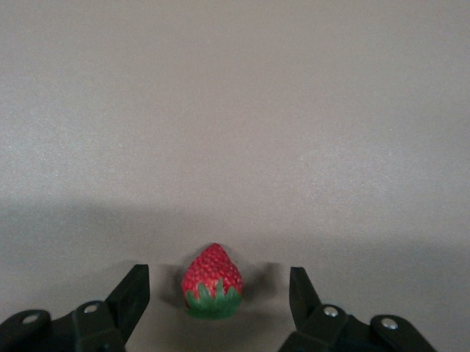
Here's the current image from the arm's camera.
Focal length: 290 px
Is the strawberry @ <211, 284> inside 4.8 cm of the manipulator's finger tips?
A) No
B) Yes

B

